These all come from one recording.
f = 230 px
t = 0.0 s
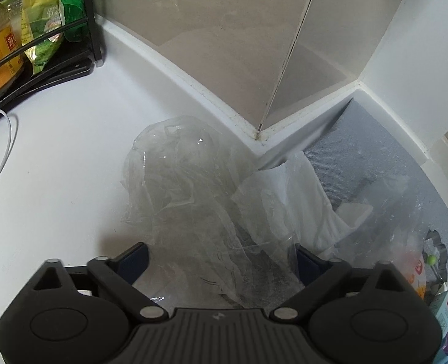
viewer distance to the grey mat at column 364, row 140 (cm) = 23.8
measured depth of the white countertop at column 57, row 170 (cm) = 19.2
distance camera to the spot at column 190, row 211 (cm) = 17.6
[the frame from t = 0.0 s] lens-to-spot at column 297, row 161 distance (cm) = 17.4
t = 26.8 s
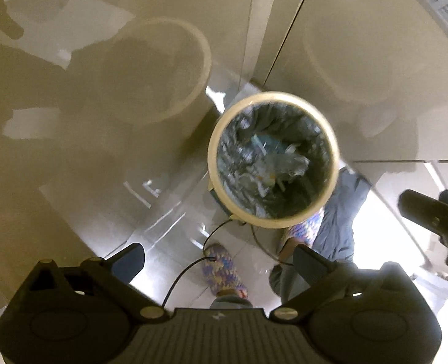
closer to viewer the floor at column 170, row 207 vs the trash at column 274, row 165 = trash
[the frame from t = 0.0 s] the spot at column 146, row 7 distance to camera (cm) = 16.6
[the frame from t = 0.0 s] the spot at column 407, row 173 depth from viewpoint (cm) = 23.4
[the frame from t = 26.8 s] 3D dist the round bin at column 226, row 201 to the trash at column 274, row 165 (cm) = 18.5
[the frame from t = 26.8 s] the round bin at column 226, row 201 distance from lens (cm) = 47.1
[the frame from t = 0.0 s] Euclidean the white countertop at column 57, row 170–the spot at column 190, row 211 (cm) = 15.3
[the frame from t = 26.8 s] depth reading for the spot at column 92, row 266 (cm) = 8.2
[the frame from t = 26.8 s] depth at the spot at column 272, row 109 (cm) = 50.1
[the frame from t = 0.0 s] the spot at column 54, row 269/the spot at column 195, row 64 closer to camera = spot at column 54, row 269
